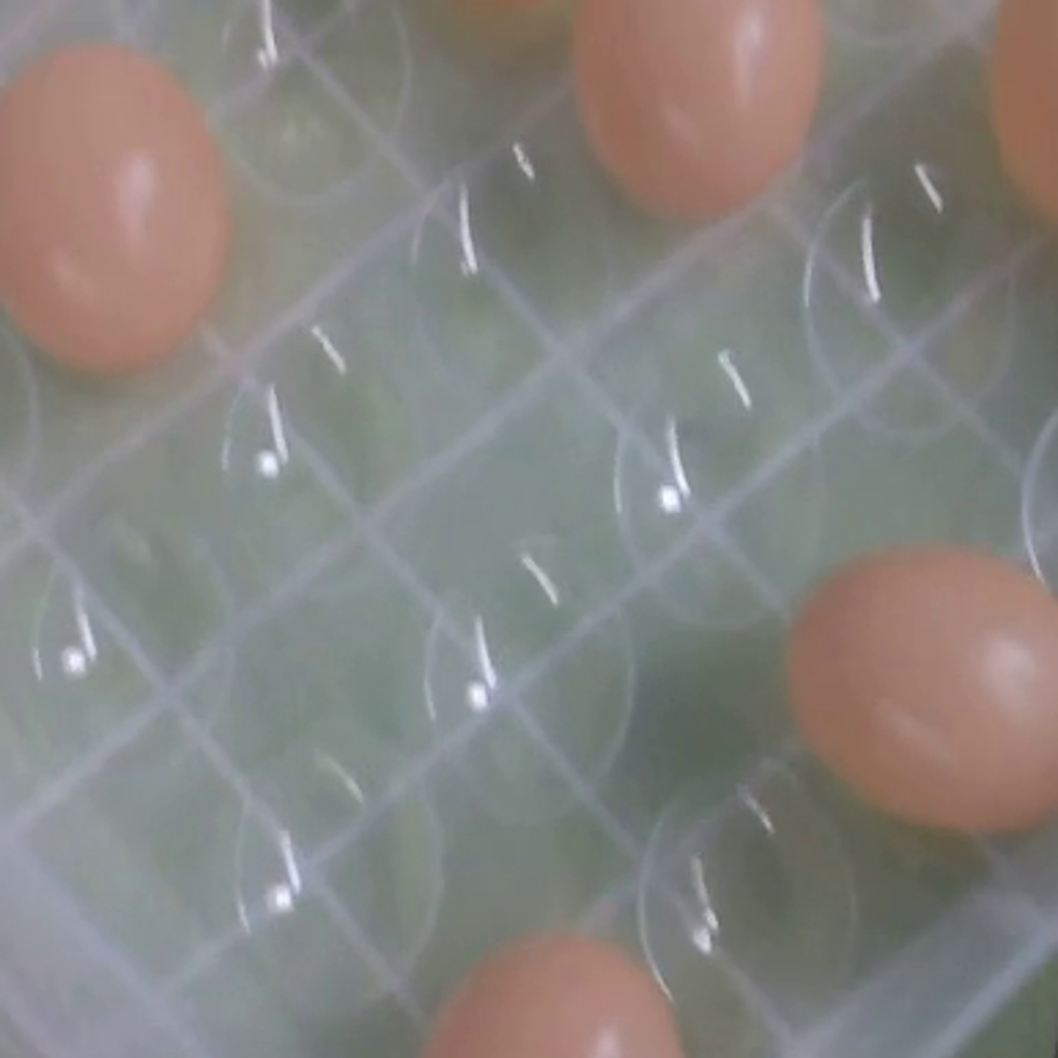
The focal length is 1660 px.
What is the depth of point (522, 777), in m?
0.307
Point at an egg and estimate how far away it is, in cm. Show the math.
Position in the image: (949, 686)
Endpoints: (854, 787), (1048, 593)
Size in the image = √((1048 - 854)² + (787 - 593)²) = 274 px
Real size ≈ 4.3 cm
Depth = focal length · real size / size in the image = 1660 · 4.3 / 274 = 26.1 cm
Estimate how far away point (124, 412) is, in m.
0.326
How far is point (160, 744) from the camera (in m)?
0.316
